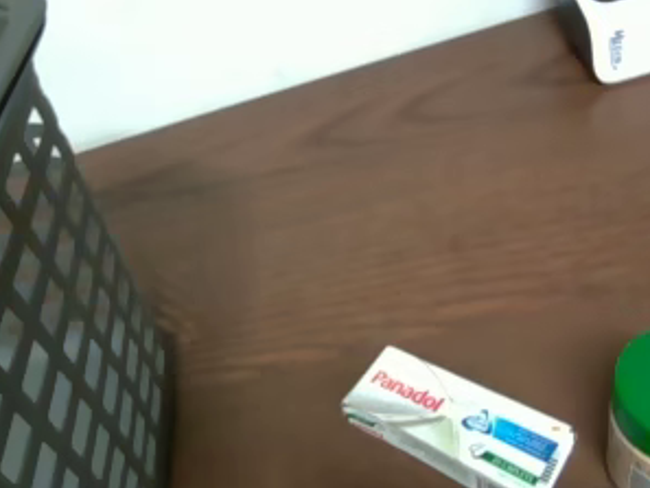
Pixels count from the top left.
Which image direction, right or left, takes a centred tool away from the white Panadol box at (467, 430)? left
If this photo were mirrored side-to-side, on which side of centre would the white Panadol box at (467, 430) be: right or left? left
